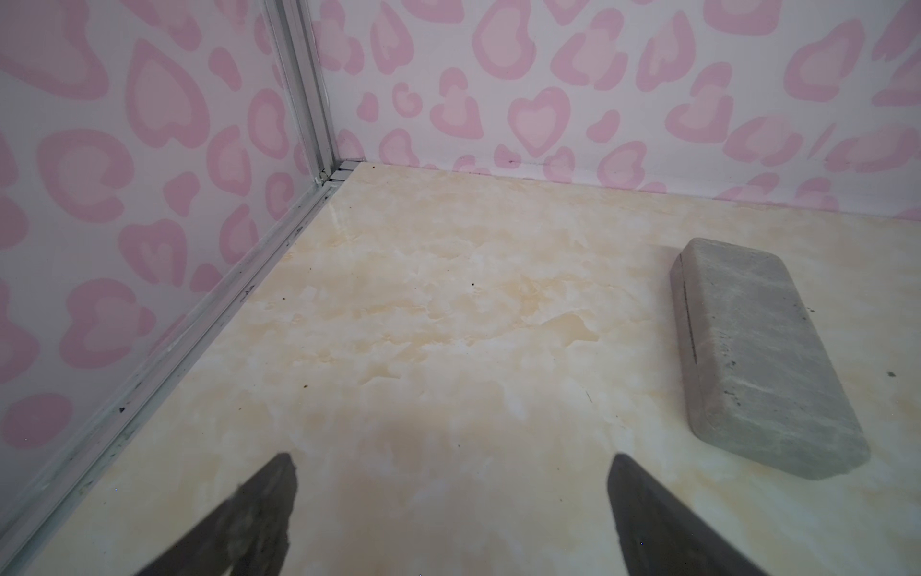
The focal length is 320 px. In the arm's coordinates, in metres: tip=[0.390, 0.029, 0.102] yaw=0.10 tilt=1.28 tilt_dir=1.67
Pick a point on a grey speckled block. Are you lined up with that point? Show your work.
Grey speckled block: at (762, 360)
Where the gripper would land if lowered vertically: (443, 547)
Gap right in the picture ≈ 0.190 m
Gap up in the picture ≈ 0.076 m
Picture right, in the arm's axes = (cos(yaw), sin(yaw)) = (cos(0.10), sin(0.10)) = (0.995, 0.100)
Picture up, in the arm's axes = (-sin(yaw), cos(yaw)) = (-0.100, 0.995)
Move = gap right × picture right + gap up × picture up = 0.190 × (0.995, 0.100) + 0.076 × (-0.100, 0.995) = (0.181, 0.095) m
Goal = tip + move = (0.390, 0.029) + (0.181, 0.095) = (0.571, 0.124) m
Distance to move = √(0.181² + 0.095²) = 0.204 m
Lined up (within 0.02 m)? 0.204 ≥ 0.02, so no
